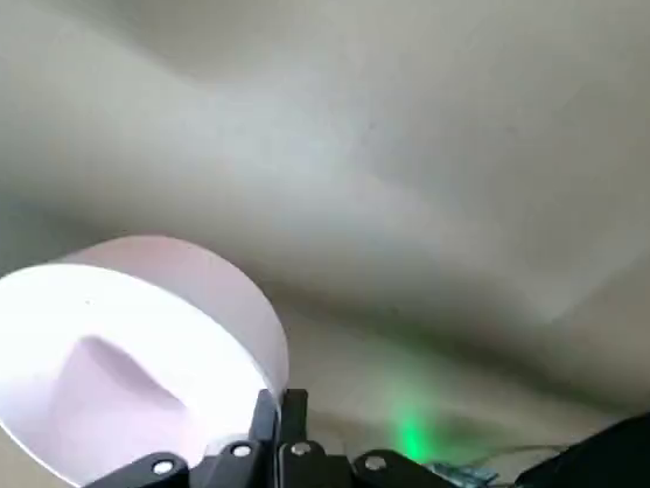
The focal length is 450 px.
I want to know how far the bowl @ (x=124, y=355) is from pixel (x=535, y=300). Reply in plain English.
Straight line: 417 millimeters.
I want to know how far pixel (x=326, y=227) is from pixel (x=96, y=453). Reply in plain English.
Straight line: 242 millimeters.
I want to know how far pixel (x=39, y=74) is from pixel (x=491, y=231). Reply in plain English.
Straight line: 360 millimeters.
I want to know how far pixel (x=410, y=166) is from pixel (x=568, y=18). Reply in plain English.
Straight line: 134 millimeters.
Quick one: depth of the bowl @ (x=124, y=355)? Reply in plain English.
Somewhere near 195 millimeters.
